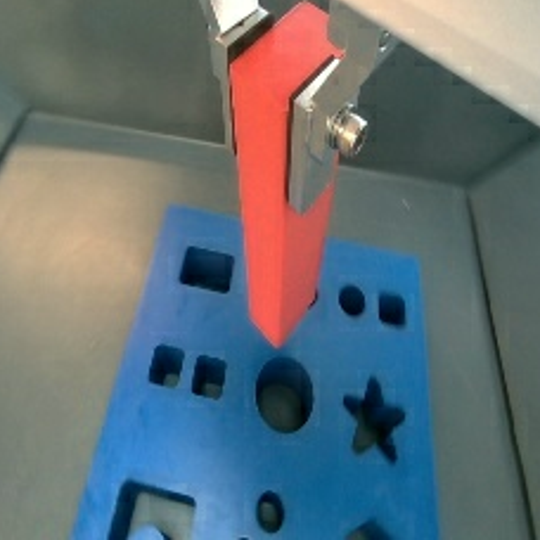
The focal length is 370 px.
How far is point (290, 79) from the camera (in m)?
0.116
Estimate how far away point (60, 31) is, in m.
0.397
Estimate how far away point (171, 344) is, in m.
0.285
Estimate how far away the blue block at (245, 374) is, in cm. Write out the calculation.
Real size ≈ 23.3 cm
Endpoints: (119, 374), (427, 374)
Size in the image = 427 - 119 = 308 px
Distance = focal length · real size / size in the image = 370 · 23.3 / 308 = 28.0 cm
